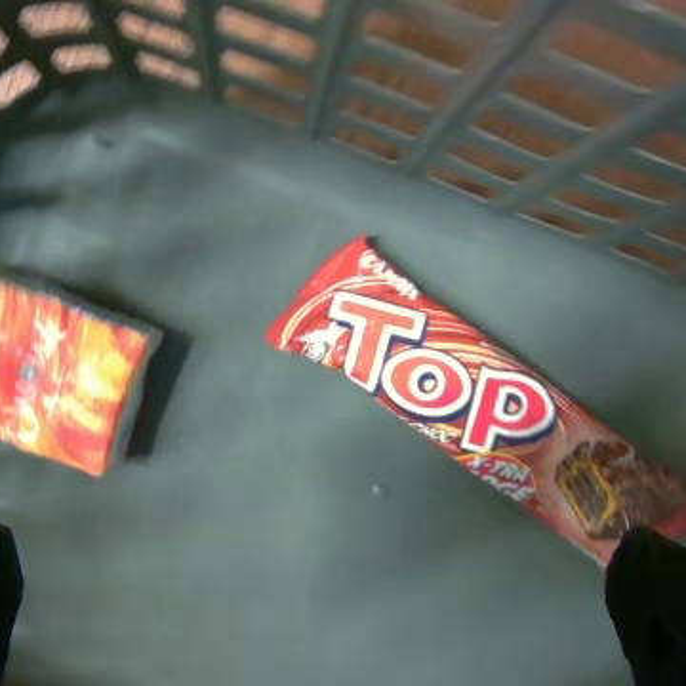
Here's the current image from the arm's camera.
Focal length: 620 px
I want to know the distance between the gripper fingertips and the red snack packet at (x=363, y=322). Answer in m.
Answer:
The fingertips are 0.133 metres from the red snack packet at (x=363, y=322).
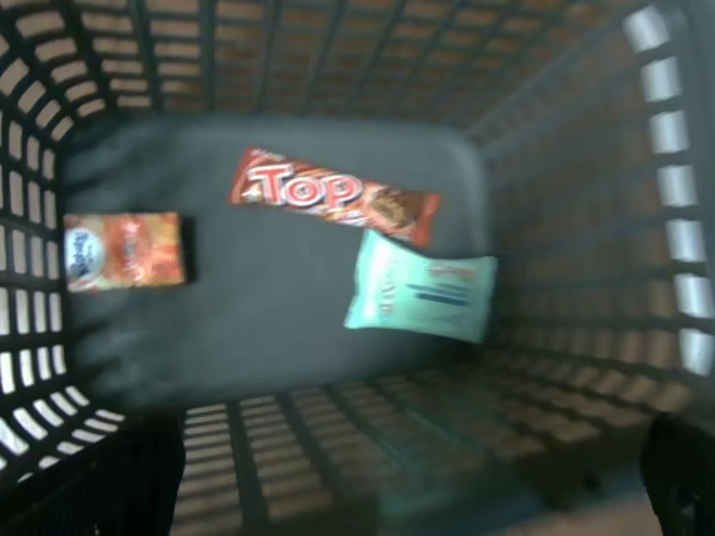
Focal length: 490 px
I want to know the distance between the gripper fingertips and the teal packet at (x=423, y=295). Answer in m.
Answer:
The fingertips are 0.332 metres from the teal packet at (x=423, y=295).
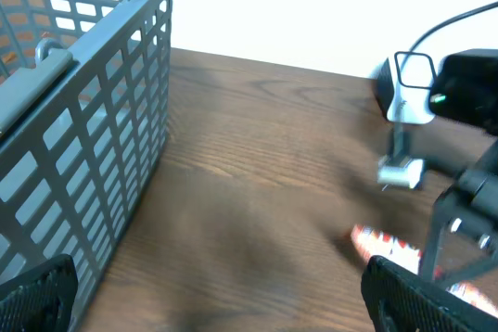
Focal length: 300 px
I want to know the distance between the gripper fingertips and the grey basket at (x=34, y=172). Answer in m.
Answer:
The fingertips are 0.115 metres from the grey basket at (x=34, y=172).
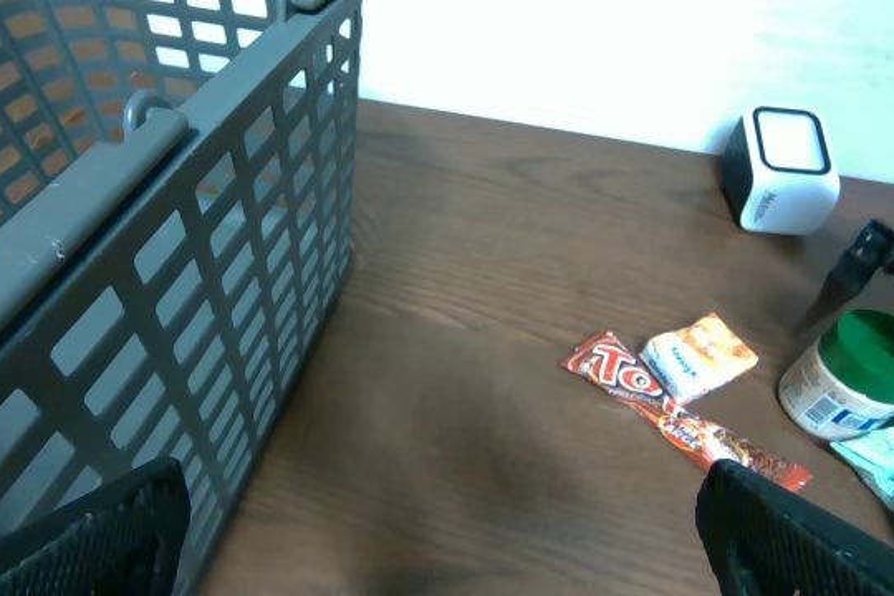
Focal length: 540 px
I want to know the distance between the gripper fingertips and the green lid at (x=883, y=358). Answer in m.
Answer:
The fingertips are 0.389 metres from the green lid at (x=883, y=358).
